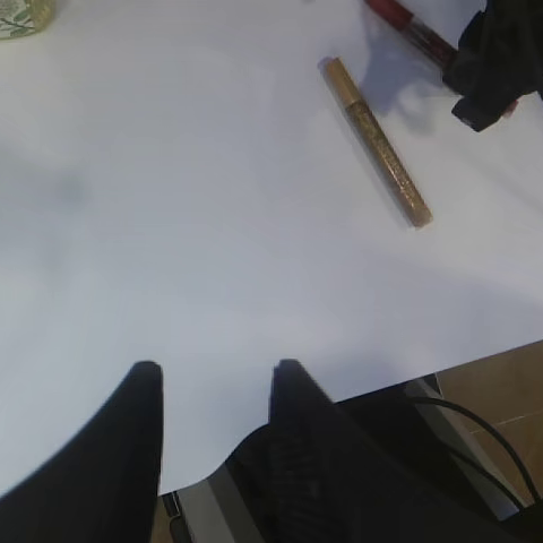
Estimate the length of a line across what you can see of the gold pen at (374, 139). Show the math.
True span ≈ 12.8 cm
Edge pixels: (329, 63), (425, 225)
Span in the image = sqrt((425 - 329)^2 + (225 - 63)^2) = 188 px
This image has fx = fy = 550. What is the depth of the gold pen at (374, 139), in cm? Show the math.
Distance = focal length * true span / span in the image = 550 * 12.8 / 188 = 37.4 cm
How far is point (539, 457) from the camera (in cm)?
115.0
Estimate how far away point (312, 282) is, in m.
0.385
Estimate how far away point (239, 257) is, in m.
0.379
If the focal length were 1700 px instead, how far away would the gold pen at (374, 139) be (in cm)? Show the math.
Distance = focal length * true span / span in the image = 1700 * 12.8 / 188 = 115.7 cm
